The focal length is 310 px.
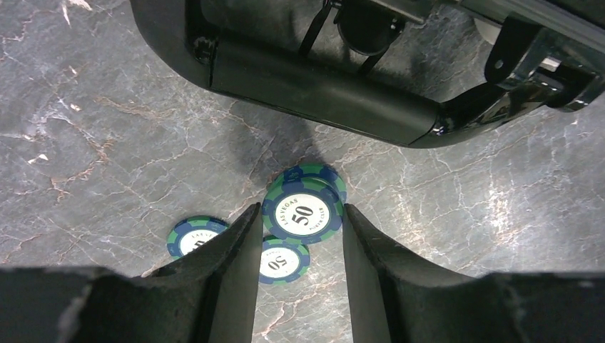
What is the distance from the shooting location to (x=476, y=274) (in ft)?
0.730

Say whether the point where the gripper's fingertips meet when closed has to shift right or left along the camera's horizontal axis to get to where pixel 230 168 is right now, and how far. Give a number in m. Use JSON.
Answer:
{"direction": "left", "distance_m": 0.037}

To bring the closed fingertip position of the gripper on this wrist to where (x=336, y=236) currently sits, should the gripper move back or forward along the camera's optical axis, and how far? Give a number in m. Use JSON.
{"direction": "forward", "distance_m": 0.038}

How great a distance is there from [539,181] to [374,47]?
154 mm

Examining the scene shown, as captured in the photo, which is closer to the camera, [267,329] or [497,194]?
[497,194]

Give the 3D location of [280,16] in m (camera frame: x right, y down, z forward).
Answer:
(-0.011, -0.062, 0.122)

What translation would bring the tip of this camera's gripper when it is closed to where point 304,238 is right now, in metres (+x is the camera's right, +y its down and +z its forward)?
(0.000, 0.014, 0.004)

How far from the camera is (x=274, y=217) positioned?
14.7 cm

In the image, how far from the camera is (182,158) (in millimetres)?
149

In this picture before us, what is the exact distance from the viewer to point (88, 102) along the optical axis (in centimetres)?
13.0

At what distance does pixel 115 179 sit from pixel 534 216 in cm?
24.7

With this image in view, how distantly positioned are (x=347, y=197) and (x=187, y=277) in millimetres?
117

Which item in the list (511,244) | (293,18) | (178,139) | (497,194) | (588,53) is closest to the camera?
(588,53)

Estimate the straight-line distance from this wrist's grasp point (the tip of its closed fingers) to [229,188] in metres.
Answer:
0.041

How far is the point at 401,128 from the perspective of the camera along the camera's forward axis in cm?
12.8

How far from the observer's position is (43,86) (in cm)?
12.5

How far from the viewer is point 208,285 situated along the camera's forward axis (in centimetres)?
6.1

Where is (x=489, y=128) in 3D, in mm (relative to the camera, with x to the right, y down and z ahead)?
(73, -17, 123)

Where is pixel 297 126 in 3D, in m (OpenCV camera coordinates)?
(-0.005, -0.022, 0.147)

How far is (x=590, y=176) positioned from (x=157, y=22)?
0.791ft

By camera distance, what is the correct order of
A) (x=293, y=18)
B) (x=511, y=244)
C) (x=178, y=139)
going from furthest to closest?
1. (x=511, y=244)
2. (x=178, y=139)
3. (x=293, y=18)

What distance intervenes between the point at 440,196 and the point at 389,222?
0.109 feet

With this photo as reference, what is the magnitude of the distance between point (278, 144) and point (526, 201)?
15.9 centimetres

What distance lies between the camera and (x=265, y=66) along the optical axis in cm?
10.7

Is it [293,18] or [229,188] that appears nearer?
[293,18]

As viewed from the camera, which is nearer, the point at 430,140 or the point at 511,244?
the point at 430,140

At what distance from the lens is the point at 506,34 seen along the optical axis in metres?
0.096
